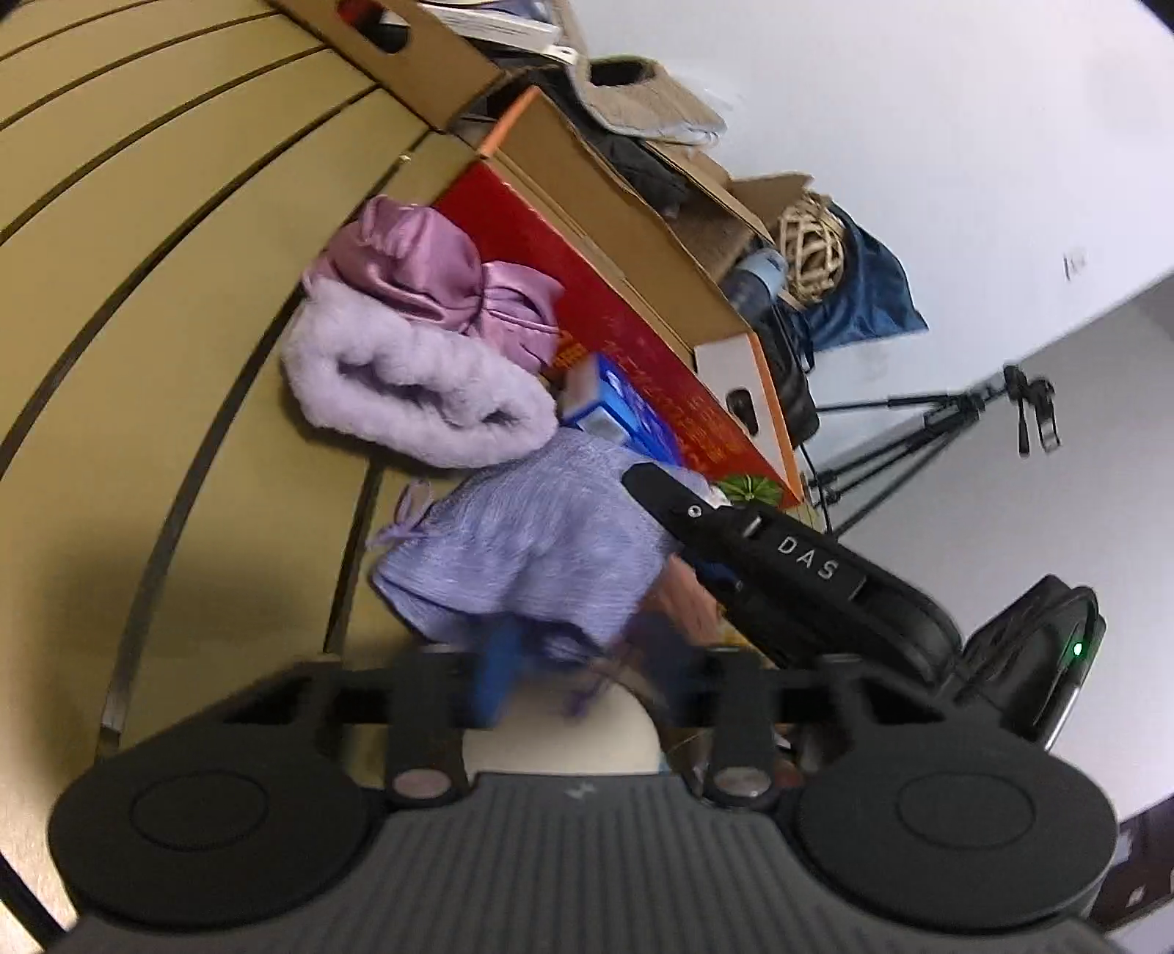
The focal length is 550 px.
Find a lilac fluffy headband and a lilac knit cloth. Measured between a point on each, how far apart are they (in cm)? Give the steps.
Lilac fluffy headband: at (425, 392), depth ~ 17.5 cm
Lilac knit cloth: at (544, 534), depth ~ 18.3 cm
Difference in the image plane ~ 6.2 cm
Depth difference = 18.3 - 17.5 = 0.8 cm
Straight-line distance = sqrt(difference in the image plane**2 + depth difference**2) = sqrt(6.2**2 + 0.8**2) = 6.3 cm
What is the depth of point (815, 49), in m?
0.676
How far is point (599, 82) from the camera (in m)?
0.583
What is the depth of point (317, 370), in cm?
14.5
